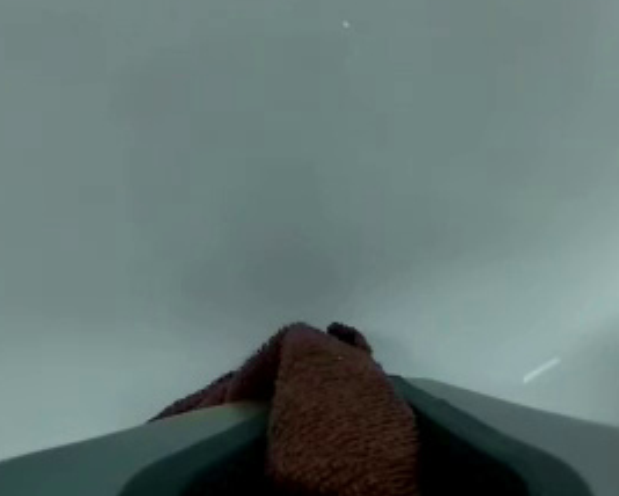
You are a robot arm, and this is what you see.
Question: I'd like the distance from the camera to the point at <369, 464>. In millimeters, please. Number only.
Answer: 70

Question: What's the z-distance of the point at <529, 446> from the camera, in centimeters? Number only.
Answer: 5.8

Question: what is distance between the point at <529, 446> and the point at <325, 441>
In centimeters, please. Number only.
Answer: 4.3

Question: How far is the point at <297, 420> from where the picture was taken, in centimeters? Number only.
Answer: 7.7

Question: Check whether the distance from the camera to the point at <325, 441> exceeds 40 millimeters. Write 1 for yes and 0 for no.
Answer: 1

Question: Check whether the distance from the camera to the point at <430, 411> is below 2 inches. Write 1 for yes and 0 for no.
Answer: 0

